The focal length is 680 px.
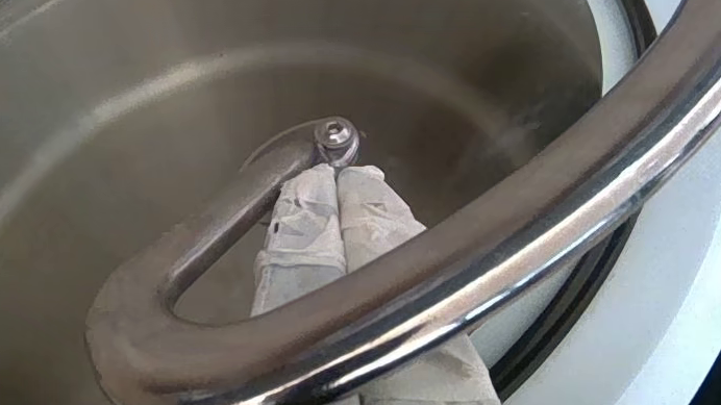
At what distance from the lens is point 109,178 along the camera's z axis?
13.55 inches

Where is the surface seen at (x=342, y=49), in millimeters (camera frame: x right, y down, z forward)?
(-10, -73, 330)

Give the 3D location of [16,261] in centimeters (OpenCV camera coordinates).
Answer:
(-17.0, 2.9, 31.4)

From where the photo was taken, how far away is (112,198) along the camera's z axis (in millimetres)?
342

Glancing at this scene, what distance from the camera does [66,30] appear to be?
1.095ft

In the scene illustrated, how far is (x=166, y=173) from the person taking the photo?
348 mm

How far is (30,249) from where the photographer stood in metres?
0.319

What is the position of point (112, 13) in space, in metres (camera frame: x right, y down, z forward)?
(-0.129, -0.098, 0.340)

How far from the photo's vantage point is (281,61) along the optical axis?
0.343 meters

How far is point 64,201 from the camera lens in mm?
334

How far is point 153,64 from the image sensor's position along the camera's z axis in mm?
350

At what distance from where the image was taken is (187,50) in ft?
1.147
